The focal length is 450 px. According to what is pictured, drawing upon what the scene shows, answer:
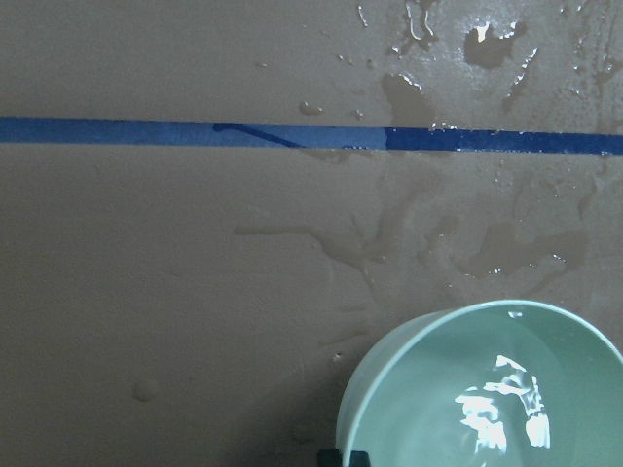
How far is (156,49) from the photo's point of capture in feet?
0.583

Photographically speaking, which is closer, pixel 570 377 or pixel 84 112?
pixel 84 112

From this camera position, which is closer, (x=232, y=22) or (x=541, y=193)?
(x=232, y=22)

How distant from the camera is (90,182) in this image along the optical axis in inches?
6.86

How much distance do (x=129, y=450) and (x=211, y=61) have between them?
159 mm

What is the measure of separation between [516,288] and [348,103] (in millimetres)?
117

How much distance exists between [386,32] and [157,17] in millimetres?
95

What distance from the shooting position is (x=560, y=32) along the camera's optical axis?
8.45 inches

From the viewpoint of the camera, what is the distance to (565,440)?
0.659ft

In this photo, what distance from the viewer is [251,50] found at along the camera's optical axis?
186 millimetres

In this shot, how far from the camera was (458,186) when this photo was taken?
206 millimetres

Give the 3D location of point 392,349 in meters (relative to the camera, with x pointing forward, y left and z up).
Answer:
(0.176, -0.031, -0.044)

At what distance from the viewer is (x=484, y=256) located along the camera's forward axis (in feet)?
0.689

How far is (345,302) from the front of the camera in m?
0.197

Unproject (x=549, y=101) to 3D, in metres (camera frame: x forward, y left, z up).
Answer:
(0.215, -0.113, 0.064)

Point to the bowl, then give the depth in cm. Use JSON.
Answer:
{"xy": [410, 389], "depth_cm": 19.7}

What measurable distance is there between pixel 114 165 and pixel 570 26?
21.7cm

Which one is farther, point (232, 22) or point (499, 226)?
point (499, 226)
